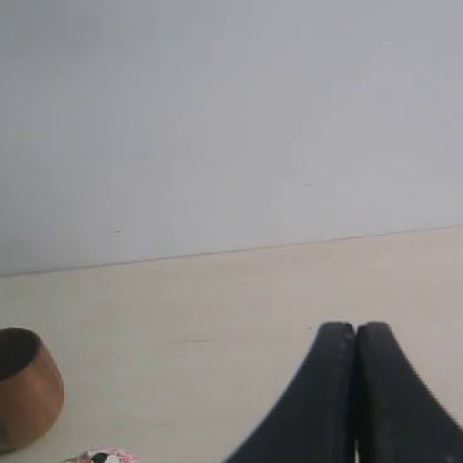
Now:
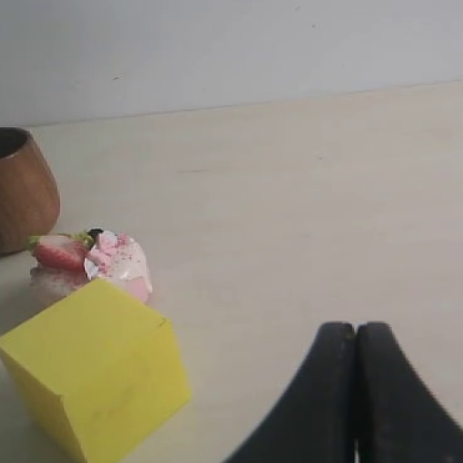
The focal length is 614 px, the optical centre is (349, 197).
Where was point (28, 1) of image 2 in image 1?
[34, 169]
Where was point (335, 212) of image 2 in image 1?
hidden
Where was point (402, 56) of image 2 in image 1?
[386, 207]
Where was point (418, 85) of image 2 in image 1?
[400, 230]
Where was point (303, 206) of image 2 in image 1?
hidden
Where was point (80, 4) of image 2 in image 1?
[84, 171]
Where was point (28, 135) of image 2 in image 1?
[36, 339]
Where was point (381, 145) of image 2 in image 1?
[364, 311]
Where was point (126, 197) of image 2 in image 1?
[124, 374]
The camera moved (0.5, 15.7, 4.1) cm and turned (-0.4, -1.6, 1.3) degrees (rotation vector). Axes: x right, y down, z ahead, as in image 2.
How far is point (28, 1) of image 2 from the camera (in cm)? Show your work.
Same point in image 1: (34, 169)
Lens distortion: small
Without the rotation = (34, 169) rotated by (0.4, 1.6, -1.3) degrees = (55, 172)
Parallax in y = 172 - 1 = 171 px
Pixels from centre = 172 - 197 = -25 px
Depth = (focal length * move down - pixels from centre * move ahead) / parallax = (614 * 15.7 - (-25) * 4.1) / 171 = (9639.8 - (-102.5)) / 171 = 9742.3 / 171 = 57.0 cm
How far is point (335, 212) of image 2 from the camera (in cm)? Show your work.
Same point in image 1: hidden, so can't triangulate
Depth by eye ~ 48.1 cm
